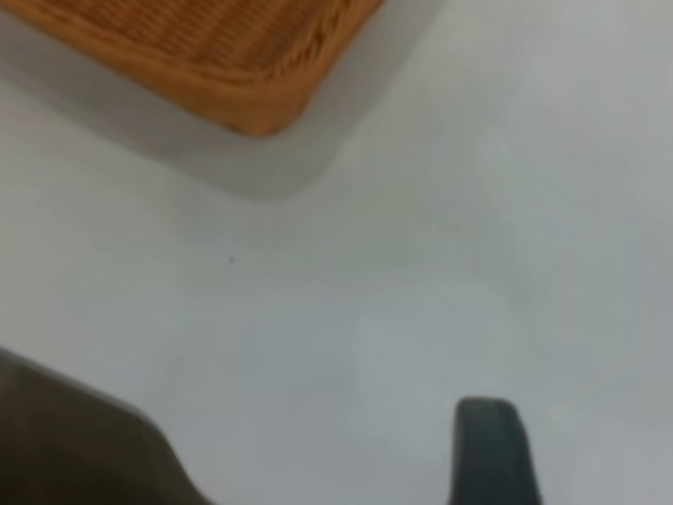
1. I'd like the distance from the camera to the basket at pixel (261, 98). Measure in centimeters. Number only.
42.0
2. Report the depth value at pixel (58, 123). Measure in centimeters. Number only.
52.0
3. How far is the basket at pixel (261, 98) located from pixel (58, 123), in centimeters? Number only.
15.5
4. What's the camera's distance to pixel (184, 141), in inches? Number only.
20.4
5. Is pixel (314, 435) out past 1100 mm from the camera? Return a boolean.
False
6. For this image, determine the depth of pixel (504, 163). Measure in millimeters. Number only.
519
